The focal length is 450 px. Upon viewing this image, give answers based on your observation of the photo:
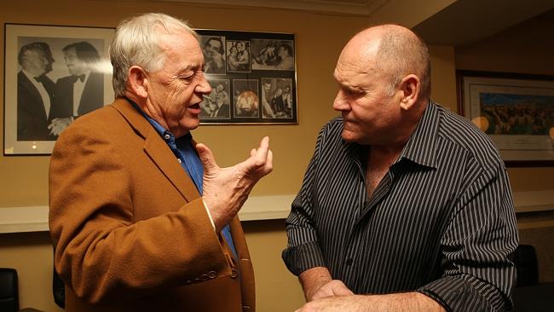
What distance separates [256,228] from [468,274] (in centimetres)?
233

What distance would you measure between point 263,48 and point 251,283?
2.35 m

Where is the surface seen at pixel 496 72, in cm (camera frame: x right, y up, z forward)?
(183, 70, 376)

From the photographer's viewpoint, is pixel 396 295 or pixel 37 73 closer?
pixel 396 295

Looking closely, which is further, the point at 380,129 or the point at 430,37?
the point at 430,37

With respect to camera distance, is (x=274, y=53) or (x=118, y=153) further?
(x=274, y=53)

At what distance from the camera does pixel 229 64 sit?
3342 mm

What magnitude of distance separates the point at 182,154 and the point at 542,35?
3.75 meters

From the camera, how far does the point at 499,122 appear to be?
371 centimetres

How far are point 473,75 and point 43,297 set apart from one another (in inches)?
142

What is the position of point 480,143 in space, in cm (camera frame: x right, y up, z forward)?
(55, 3, 122)

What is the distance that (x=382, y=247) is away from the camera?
1258 mm

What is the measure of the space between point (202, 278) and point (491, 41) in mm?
3590

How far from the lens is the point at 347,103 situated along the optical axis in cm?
133

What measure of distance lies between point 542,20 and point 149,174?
4020mm

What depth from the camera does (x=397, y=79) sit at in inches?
50.4

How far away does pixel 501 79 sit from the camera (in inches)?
148

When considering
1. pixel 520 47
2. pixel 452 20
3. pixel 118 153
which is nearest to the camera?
pixel 118 153

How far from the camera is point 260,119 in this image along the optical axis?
11.1 feet

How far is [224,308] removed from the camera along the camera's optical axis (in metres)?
1.21

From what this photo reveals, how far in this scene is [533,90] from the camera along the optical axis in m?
3.84

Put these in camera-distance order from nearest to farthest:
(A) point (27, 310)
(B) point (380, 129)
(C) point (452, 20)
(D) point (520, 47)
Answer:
(B) point (380, 129) → (A) point (27, 310) → (C) point (452, 20) → (D) point (520, 47)

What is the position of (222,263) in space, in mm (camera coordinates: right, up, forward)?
(-120, -238, 997)
